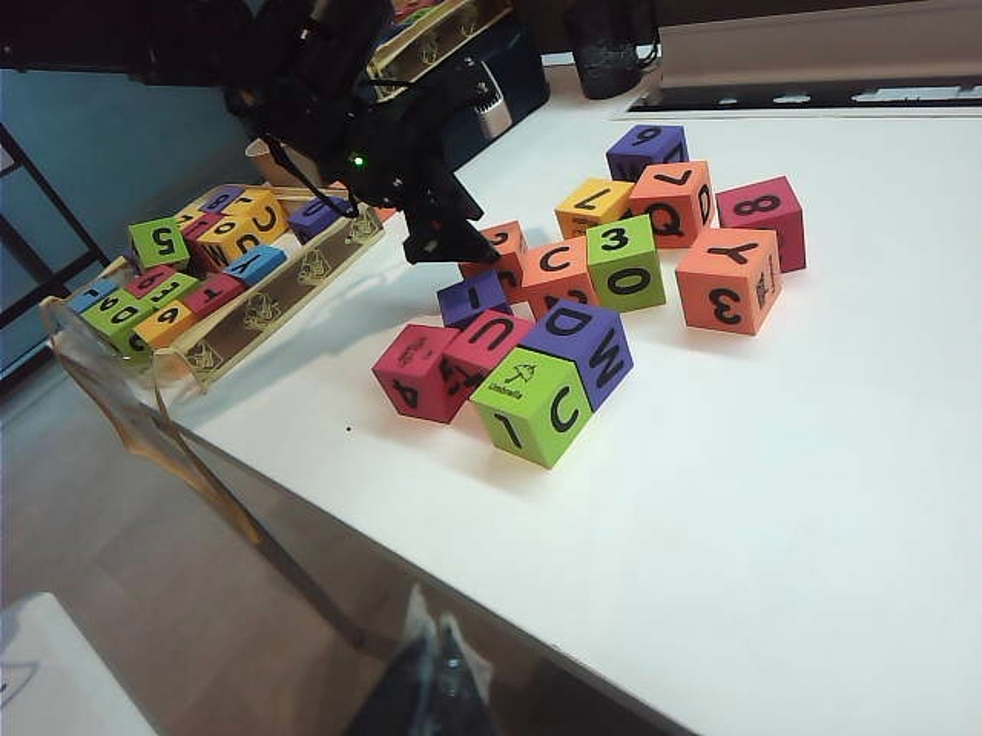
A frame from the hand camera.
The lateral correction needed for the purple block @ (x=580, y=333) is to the right.
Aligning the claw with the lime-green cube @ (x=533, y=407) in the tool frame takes 2 cm to the right and 16 cm down.
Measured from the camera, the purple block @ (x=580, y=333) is 46 cm away.
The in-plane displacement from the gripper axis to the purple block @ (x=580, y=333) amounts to 5 cm to the right and 14 cm down.
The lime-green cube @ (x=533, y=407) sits 33 cm from the gripper's fingertips.
